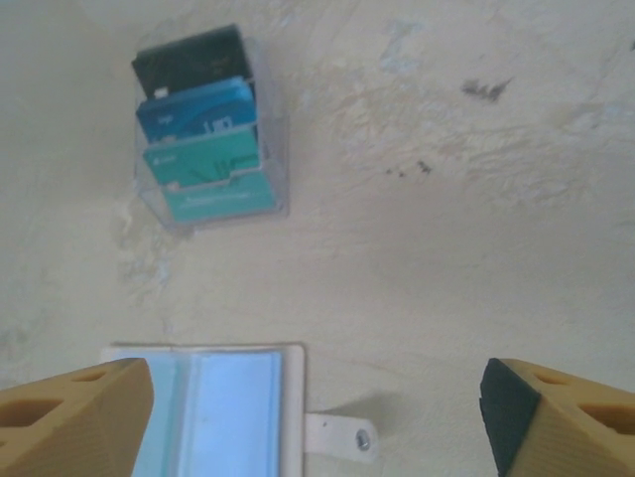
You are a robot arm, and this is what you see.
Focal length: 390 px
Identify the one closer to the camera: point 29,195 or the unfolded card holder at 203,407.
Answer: The unfolded card holder at 203,407
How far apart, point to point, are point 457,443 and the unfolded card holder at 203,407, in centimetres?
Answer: 16 centimetres
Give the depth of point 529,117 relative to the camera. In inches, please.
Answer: 11 inches
